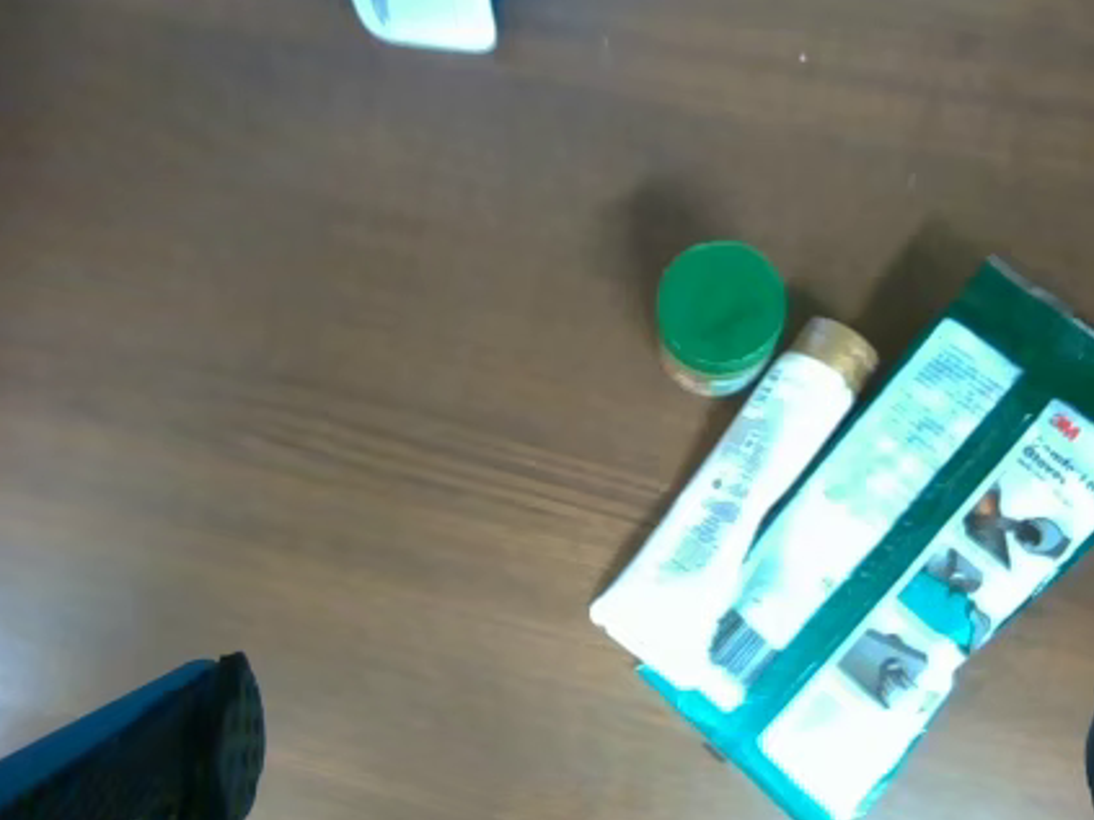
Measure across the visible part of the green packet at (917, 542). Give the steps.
Real size ≈ 12.8 cm
Endpoints: (819, 456), (1008, 622)
Size in pixels = sqrt((1008 - 819)^2 + (622 - 456)^2) = 252 px
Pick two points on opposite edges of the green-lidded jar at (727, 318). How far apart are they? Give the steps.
Real size ≈ 6.4 cm
Endpoints: (658, 318), (784, 318)
Size in pixels = 784 - 658 = 126 px
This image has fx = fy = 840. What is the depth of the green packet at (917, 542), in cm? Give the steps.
Distance from the camera = focal length * real size / size in pixels = 840 * 12.8 / 252 = 42.7 cm
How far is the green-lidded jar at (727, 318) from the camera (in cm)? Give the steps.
Distance from the camera = focal length * real size / size in pixels = 840 * 6.4 / 126 = 42.7 cm
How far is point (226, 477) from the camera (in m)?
0.499
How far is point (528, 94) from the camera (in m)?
0.545
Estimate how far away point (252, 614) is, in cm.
48.4
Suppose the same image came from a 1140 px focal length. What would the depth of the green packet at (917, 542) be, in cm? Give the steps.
Distance from the camera = focal length * real size / size in pixels = 1140 * 12.8 / 252 = 57.9 cm
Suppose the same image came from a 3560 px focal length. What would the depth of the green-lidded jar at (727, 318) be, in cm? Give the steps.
Distance from the camera = focal length * real size / size in pixels = 3560 * 6.4 / 126 = 180.8 cm
